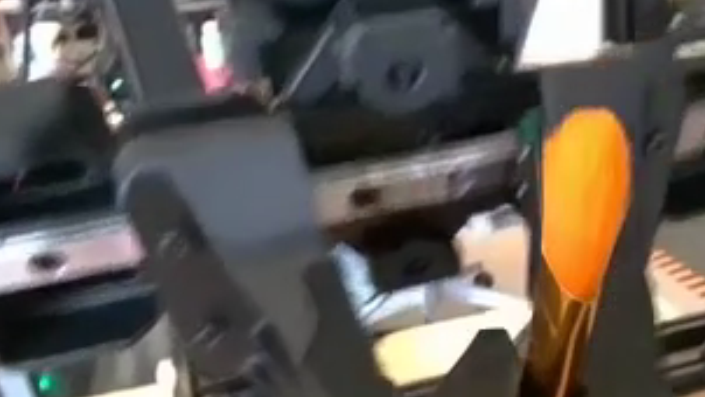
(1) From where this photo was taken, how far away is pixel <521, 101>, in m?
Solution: 0.156
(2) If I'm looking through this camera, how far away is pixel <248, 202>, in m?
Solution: 0.127
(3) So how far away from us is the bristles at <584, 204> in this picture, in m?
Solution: 0.083
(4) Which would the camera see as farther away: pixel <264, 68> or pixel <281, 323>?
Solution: pixel <264, 68>
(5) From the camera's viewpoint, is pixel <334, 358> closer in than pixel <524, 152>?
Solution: Yes
